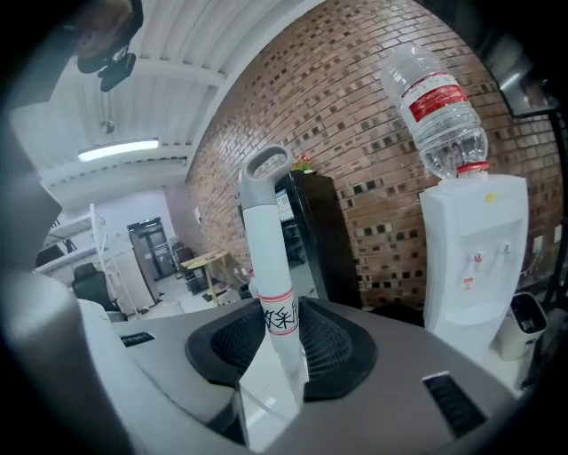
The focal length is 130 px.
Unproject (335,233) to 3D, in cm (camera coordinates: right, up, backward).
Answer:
(24.6, -4.1, -62.1)

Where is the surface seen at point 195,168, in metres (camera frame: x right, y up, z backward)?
(-1.582, 1.005, -2.038)

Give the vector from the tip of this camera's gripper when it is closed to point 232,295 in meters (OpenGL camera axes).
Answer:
(-0.842, -1.109, -1.879)

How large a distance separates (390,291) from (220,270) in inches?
104.75

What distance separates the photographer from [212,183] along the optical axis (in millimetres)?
1722

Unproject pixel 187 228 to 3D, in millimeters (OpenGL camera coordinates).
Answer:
(-2860, -118, -3472)

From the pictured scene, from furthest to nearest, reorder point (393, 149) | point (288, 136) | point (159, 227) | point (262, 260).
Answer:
point (159, 227), point (288, 136), point (393, 149), point (262, 260)

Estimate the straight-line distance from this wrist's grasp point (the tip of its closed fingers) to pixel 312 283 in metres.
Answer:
0.445

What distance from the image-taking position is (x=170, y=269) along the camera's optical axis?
4633 millimetres

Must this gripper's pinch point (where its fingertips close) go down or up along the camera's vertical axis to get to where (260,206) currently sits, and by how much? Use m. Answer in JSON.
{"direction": "up", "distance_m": 0.066}

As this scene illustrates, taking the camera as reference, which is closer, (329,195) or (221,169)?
(329,195)

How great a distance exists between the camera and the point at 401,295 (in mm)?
640

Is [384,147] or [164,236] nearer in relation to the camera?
[384,147]

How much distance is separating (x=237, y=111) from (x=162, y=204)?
19.744 ft

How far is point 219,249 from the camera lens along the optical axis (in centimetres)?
213.6

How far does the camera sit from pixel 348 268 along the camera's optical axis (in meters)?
0.679

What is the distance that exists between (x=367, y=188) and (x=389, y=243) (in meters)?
0.330

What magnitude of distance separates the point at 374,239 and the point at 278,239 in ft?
2.638

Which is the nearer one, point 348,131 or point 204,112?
point 348,131

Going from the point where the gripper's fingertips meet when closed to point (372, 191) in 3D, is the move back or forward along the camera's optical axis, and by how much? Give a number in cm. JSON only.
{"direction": "forward", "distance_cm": 53.6}

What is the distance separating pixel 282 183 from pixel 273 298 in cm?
43.6

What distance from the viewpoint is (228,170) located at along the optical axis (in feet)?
4.581

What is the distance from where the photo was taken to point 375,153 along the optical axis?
57.3cm

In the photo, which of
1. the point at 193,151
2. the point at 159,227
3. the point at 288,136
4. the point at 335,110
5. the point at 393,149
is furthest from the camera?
the point at 159,227

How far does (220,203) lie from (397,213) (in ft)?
6.082

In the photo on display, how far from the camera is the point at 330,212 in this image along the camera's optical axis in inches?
24.43

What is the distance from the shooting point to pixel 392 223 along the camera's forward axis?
0.612 m
